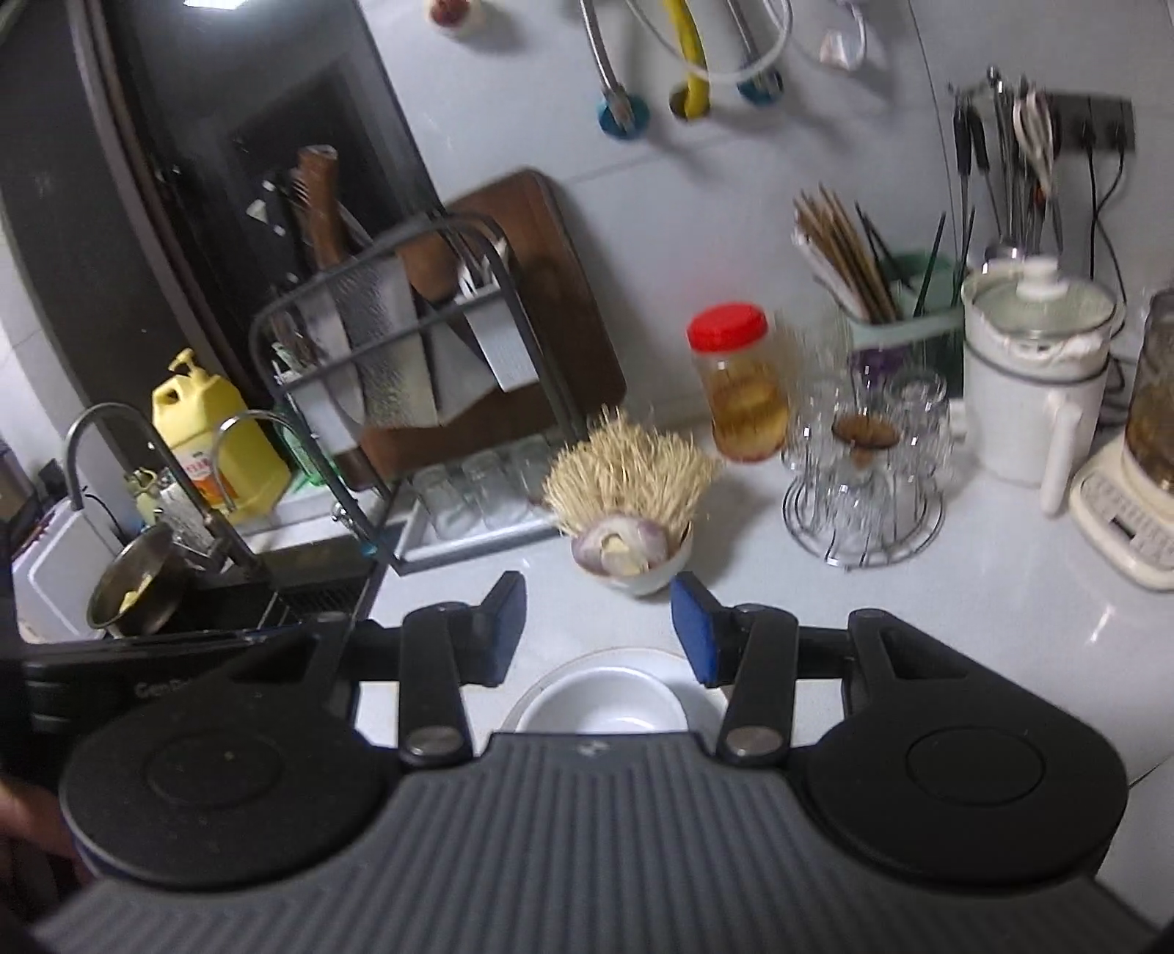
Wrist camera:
- how wide the red-lid jar near x=727, y=336 is? No need to be exact. Don't use digits.
- three inches
- Longest side of the red-lid jar near x=727, y=336 — how long? No need to be exact. Don't use digits.
- seven inches
- What's the depth of the white pot near x=1029, y=432 in this frame? No need to be exact. Don't use digits.
- sixteen inches
- Which one is closer to the lens, the red-lid jar near x=727, y=336 or the white bowl near x=609, y=700, in this image?
- the white bowl
